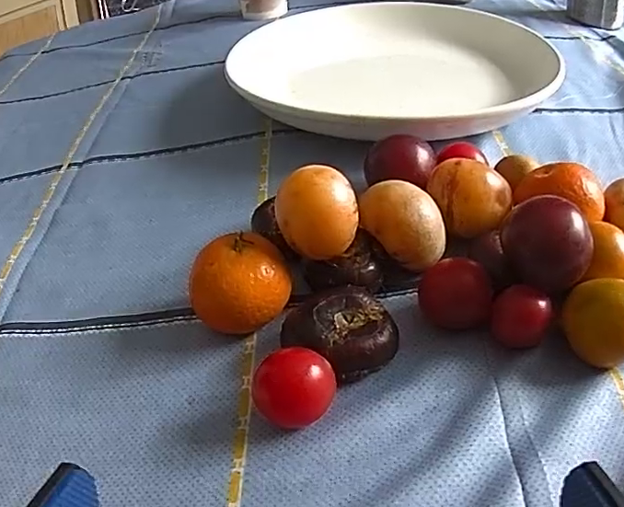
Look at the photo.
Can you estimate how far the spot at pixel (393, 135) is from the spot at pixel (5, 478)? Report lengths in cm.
26.0 centimetres.
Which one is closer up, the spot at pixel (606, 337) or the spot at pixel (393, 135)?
The spot at pixel (606, 337).
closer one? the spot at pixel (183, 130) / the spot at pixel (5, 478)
The spot at pixel (5, 478).
